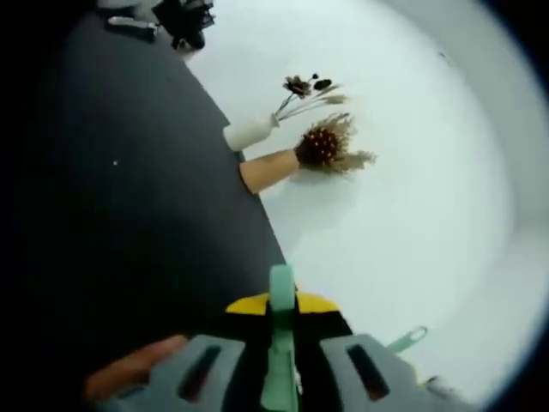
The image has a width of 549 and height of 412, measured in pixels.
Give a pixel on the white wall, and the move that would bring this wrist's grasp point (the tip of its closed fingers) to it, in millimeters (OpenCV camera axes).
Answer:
[403,197], offset (427, -86, 409)

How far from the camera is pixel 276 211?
0.57 metres

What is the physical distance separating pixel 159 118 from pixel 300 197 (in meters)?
0.47

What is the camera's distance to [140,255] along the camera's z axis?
7.8 centimetres

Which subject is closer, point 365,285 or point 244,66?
point 365,285

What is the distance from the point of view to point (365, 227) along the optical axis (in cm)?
54.3

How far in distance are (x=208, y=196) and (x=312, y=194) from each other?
398mm

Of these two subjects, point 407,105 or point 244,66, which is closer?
point 407,105

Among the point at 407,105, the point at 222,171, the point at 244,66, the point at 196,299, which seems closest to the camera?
the point at 196,299

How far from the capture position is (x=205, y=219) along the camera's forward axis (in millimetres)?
180

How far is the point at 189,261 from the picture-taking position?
0.409 ft

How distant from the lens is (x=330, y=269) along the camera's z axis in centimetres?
54.9

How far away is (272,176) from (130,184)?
0.36 m

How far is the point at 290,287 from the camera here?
9.7 cm

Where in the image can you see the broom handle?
(407, 337)

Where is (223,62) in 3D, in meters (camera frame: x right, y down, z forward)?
(-0.281, -0.685, 0.608)

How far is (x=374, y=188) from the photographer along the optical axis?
544 mm

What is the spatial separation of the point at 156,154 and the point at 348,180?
53.7 centimetres

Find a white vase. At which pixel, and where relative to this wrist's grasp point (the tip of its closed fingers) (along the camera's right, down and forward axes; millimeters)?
[250, 133], offset (-79, -233, 288)

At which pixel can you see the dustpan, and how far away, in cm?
(280, 295), 9.4 cm

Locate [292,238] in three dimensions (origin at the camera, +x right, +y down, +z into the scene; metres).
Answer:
(0.031, 0.095, 0.563)

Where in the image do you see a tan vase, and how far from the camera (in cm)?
(268, 169), 42.4 cm

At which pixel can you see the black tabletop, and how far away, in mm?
(146,223), 93 mm
